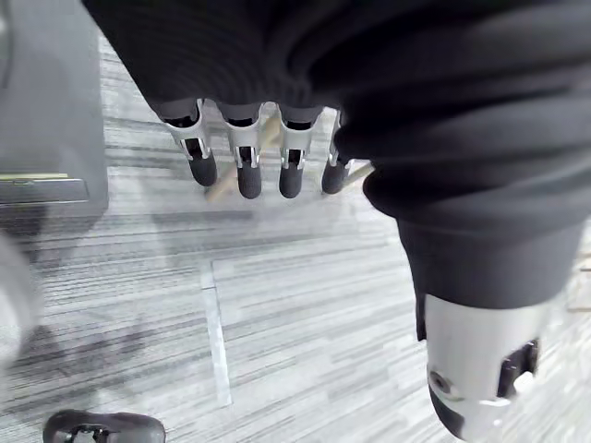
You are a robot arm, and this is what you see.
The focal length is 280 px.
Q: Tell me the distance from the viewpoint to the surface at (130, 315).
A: 495 mm
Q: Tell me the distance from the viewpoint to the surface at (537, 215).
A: 61 mm
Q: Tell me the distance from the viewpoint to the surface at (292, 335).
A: 645 mm
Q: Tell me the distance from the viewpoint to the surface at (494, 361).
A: 96 mm
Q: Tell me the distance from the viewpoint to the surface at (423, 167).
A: 68 mm
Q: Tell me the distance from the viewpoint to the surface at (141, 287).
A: 511 mm
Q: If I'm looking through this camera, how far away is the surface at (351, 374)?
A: 702 mm
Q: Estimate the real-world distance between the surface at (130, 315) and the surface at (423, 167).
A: 567 mm
